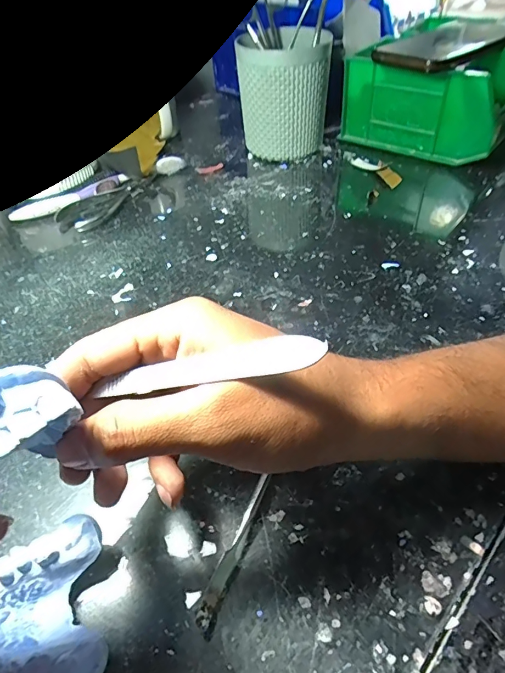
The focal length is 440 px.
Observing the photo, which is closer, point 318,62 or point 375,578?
point 375,578

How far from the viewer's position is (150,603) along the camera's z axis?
0.639ft

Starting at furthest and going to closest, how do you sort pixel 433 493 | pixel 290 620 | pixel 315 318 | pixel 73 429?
pixel 315 318 > pixel 433 493 > pixel 290 620 > pixel 73 429

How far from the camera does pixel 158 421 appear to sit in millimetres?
154

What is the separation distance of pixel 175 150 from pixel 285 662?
1.699 ft

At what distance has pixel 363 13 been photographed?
522 millimetres

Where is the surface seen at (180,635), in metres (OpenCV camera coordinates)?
(-0.030, 0.126, 0.186)

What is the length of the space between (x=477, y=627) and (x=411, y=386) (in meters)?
0.104

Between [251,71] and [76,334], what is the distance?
31.2cm

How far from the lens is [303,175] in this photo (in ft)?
1.542

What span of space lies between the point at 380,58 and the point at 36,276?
381 millimetres

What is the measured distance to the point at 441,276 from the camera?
338 mm

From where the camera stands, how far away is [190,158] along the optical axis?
1.688 feet

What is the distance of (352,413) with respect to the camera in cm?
17.7

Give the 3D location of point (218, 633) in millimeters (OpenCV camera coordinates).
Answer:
(-14, 125, 186)

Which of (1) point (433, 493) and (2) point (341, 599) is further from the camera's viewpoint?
(1) point (433, 493)

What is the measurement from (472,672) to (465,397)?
0.353 ft

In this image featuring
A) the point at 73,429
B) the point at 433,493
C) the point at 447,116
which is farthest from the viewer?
the point at 447,116

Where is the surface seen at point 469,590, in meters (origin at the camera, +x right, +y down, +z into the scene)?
(0.095, 0.112, 0.193)

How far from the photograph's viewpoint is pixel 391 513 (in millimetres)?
217

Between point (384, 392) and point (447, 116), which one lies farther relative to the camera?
point (447, 116)

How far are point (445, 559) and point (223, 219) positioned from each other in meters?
0.324

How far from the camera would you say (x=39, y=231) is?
1.379ft
